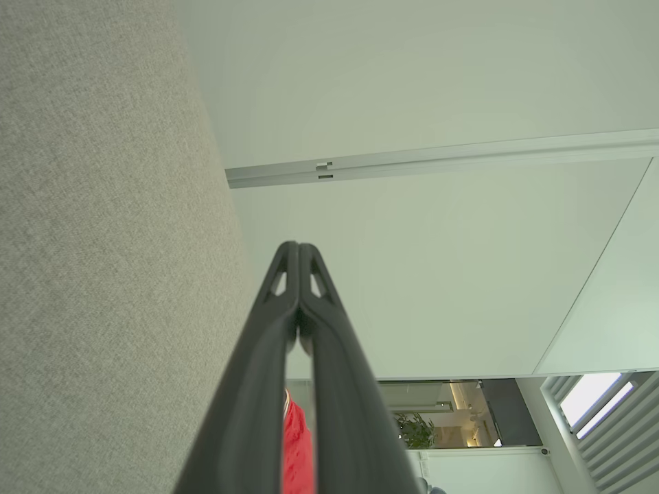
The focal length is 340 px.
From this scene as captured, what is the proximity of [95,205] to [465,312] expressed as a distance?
1061 millimetres

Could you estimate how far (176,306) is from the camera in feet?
0.825

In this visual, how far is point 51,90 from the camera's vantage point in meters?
0.142

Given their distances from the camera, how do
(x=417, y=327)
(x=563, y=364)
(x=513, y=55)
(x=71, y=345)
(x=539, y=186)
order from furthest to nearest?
1. (x=563, y=364)
2. (x=417, y=327)
3. (x=539, y=186)
4. (x=513, y=55)
5. (x=71, y=345)

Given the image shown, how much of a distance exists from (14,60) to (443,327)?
3.778ft

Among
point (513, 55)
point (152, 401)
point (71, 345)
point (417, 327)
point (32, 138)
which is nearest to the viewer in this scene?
point (32, 138)

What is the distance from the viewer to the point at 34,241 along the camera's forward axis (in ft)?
0.439

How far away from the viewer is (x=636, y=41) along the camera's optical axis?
2.036 ft

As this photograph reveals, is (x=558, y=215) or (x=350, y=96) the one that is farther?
(x=558, y=215)

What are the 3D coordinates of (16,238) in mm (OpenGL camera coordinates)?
(-134, 3, -125)

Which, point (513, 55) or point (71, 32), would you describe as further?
point (513, 55)

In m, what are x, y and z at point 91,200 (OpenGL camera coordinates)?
(-0.131, 0.026, -0.168)

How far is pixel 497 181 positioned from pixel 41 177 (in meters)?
0.831

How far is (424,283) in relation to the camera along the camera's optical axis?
0.977 meters

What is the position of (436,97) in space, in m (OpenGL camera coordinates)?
(0.207, 0.291, -0.664)

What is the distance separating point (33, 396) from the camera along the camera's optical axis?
0.132m

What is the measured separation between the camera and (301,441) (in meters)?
0.548

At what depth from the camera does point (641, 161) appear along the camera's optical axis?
2.504ft

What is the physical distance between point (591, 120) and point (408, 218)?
15.81 inches

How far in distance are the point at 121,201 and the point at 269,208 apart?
2.100ft

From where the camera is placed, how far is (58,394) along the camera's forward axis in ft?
0.476

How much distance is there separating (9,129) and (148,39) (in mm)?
148

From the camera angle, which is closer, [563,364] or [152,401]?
[152,401]
